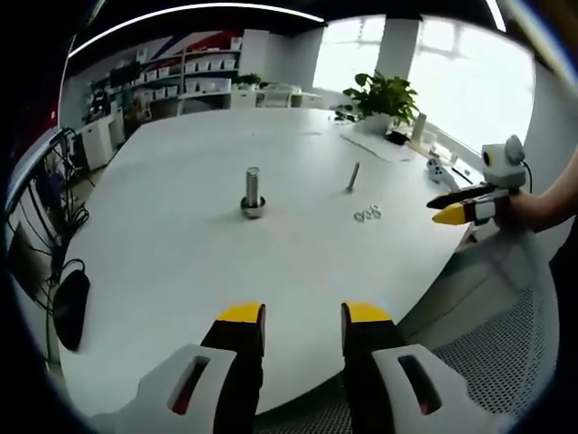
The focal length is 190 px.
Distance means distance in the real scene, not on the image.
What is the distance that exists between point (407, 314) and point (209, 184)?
36.5 cm

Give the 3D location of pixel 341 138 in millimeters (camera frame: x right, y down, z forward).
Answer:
(154, -305, 664)

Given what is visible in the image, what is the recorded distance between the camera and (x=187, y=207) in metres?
0.260

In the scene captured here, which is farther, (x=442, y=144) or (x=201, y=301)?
(x=442, y=144)

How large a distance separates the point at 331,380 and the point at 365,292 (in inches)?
4.17

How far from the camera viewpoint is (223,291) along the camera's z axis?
0.575ft

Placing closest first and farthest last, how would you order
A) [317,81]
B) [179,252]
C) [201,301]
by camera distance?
[201,301] < [179,252] < [317,81]

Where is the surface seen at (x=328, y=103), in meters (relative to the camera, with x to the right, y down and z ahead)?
(0.569, -2.422, 3.430)

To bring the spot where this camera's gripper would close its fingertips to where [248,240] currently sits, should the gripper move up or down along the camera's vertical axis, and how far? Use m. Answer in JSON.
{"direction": "up", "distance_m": 0.025}

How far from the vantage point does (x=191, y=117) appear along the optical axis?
725mm

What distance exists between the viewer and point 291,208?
0.967 feet

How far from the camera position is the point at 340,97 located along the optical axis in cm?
315.8

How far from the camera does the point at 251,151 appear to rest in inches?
17.55

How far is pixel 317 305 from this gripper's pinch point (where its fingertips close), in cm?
7.0

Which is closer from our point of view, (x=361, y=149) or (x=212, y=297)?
(x=212, y=297)

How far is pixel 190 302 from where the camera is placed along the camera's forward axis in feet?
0.515

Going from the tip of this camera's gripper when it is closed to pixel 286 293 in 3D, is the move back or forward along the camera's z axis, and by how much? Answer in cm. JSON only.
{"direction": "forward", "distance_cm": 6.3}

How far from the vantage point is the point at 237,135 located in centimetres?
53.5

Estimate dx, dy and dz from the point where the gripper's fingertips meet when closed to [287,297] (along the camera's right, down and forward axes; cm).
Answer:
(-1.1, 2.8, 6.0)

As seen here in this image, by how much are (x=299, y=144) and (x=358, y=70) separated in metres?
3.351

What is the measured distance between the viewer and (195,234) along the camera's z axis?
0.224 meters

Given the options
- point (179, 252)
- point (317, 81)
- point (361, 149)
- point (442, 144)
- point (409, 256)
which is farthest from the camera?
point (317, 81)

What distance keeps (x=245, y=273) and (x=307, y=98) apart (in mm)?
3353

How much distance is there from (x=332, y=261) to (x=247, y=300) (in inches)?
4.38

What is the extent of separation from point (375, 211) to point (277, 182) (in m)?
0.186

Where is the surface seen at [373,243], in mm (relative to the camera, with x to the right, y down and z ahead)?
(105, 34, 262)

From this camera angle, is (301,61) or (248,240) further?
(301,61)
